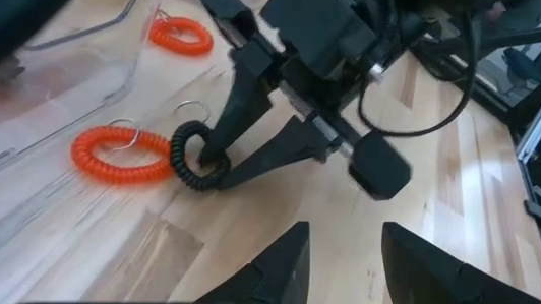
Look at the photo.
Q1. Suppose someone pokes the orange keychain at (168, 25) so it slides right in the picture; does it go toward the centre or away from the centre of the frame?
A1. toward the centre

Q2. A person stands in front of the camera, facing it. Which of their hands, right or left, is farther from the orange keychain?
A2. left

